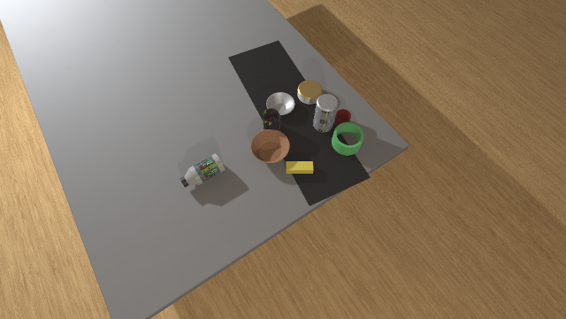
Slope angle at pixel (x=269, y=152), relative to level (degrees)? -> 0°
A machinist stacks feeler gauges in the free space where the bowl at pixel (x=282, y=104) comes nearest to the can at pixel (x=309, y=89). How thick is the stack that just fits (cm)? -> 3 centimetres
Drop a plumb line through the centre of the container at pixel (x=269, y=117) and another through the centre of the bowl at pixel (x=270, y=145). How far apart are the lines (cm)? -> 9 centimetres
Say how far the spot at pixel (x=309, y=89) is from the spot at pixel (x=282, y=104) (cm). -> 11 centimetres
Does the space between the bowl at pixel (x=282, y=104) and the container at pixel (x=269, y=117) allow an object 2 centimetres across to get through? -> No
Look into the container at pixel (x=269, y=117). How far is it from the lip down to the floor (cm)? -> 7 centimetres
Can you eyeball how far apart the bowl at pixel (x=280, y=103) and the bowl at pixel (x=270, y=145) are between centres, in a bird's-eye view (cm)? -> 17 centimetres
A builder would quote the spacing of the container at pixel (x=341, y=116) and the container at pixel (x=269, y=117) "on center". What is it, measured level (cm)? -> 23 centimetres
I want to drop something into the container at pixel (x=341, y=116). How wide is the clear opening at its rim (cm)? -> 5 centimetres
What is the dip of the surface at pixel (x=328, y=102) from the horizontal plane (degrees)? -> 0°
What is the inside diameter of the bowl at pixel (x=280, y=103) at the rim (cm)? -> 9 centimetres
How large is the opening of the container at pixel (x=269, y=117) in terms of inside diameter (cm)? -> 5 centimetres
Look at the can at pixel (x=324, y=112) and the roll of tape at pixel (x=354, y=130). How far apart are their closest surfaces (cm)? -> 2 centimetres
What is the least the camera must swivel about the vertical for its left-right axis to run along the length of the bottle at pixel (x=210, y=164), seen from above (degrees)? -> 34°
